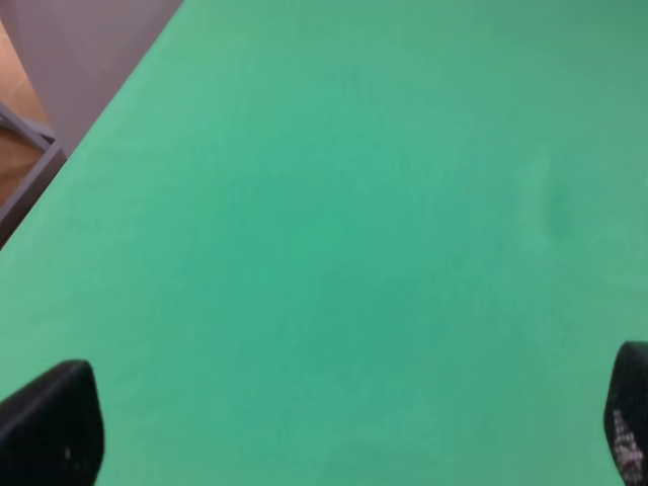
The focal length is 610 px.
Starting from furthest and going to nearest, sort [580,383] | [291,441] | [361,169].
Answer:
[361,169] > [291,441] > [580,383]

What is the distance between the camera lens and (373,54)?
0.489 meters

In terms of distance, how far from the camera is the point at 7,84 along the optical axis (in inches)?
49.83

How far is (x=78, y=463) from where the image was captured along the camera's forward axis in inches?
3.35

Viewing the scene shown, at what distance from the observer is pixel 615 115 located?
18.41 inches

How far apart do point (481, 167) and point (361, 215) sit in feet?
0.314

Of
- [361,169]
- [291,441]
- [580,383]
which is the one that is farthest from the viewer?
[361,169]

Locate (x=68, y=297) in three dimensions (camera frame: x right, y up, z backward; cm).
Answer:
(-15.8, -3.0, -37.4)

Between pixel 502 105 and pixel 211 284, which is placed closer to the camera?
pixel 211 284

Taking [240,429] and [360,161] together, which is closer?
[240,429]

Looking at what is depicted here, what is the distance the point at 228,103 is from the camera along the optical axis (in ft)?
1.501

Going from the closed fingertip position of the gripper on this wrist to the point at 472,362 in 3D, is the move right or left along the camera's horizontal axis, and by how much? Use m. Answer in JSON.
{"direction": "right", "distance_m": 0.081}

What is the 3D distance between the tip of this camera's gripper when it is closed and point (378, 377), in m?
0.238

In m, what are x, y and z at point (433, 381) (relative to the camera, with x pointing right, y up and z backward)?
(0.060, -0.078, -0.356)

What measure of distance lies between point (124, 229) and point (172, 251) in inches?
1.44

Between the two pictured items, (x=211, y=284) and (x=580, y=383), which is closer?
(x=580, y=383)

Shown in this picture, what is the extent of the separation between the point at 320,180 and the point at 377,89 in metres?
0.097

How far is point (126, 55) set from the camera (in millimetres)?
501

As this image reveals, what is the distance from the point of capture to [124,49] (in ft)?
1.654

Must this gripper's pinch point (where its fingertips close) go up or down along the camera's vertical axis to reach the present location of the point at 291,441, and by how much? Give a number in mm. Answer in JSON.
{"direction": "down", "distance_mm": 76}

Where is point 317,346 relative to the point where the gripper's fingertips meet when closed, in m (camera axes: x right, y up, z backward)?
(-0.011, -0.029, -0.240)

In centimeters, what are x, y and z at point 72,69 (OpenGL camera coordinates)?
(-20.5, 14.1, -49.4)

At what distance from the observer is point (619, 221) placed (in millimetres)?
419

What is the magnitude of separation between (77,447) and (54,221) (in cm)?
34.4

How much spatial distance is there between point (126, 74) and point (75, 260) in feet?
0.587

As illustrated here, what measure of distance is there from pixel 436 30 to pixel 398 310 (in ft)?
0.834

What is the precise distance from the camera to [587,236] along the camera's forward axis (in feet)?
1.351
